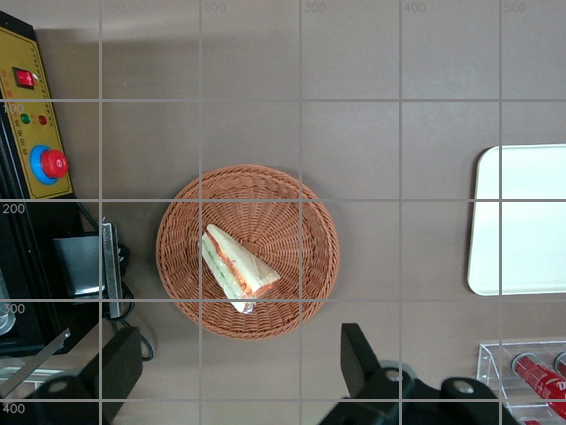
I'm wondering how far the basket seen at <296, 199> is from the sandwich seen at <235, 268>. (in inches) 5.7
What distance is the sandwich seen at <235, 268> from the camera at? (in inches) 20.2
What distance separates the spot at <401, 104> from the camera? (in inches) 21.8
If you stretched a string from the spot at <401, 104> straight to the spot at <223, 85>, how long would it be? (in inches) 11.4
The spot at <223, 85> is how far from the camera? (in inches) 21.5
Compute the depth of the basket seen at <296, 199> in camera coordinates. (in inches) 21.8
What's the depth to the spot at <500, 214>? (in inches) 23.2
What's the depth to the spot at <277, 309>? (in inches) 23.6
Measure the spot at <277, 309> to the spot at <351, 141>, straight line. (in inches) 12.3
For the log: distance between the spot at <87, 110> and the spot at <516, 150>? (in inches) 27.9
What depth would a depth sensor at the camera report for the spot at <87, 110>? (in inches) 21.7
